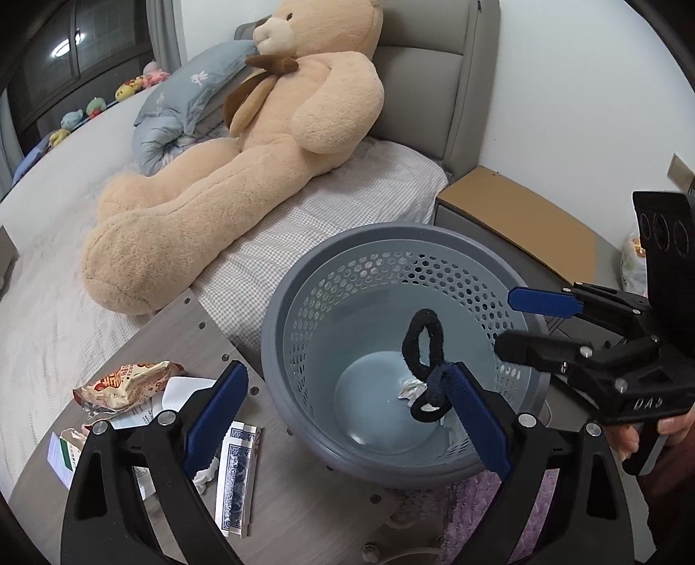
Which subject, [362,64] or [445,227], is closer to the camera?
[362,64]

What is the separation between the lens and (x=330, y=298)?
32.1 cm

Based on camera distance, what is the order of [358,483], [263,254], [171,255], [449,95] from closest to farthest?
[358,483], [171,255], [263,254], [449,95]

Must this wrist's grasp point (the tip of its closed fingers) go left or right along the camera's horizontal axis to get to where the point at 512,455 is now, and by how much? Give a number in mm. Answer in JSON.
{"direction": "right", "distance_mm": 49}

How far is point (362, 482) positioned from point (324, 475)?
0.029m

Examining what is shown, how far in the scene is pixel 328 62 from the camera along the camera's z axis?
18.64 inches

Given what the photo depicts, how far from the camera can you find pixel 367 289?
352 mm

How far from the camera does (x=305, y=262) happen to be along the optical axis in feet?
0.855

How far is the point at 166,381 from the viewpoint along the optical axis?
0.182 metres

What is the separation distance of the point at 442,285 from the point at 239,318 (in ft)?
1.005

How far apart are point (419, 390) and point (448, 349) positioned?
0.256 ft

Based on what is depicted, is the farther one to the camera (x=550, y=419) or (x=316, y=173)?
(x=550, y=419)

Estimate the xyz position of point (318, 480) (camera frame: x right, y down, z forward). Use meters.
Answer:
(-0.023, 0.143, 0.163)

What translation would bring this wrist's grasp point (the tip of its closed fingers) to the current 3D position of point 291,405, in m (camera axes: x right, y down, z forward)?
(-0.040, 0.046, 0.044)

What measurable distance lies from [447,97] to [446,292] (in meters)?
0.632

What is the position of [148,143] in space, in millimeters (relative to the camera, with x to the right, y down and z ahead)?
(-728, -541, 654)

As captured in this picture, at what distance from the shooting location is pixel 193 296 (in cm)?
27.6

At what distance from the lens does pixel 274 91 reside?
537 mm

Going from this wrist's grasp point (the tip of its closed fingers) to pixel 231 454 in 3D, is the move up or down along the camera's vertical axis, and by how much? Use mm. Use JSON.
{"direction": "down", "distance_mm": 88}

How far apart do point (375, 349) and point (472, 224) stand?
420 mm

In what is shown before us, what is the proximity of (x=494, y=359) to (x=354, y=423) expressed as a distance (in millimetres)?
239

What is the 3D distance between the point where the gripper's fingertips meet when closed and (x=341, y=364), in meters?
0.320

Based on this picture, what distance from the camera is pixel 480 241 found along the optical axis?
2.084 feet

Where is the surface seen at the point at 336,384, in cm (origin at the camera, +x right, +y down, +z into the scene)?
(-1.9, 16.1, 44.0)

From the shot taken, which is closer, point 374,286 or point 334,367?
point 374,286

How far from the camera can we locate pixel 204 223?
393mm

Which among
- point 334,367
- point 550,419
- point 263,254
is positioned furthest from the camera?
point 550,419
